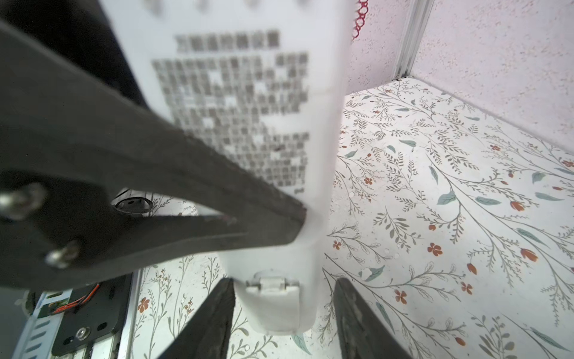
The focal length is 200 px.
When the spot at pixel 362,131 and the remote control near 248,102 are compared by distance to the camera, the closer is the remote control near 248,102.
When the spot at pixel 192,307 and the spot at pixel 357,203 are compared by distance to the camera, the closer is the spot at pixel 192,307.
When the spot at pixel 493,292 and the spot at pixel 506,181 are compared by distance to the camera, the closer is the spot at pixel 493,292.
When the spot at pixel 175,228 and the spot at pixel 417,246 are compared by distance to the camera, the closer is the spot at pixel 175,228.
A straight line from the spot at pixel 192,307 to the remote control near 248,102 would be 281 millimeters long.
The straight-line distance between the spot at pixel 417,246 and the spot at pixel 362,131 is 246 millimeters.
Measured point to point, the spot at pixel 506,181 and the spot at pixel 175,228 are 463 millimeters apart.
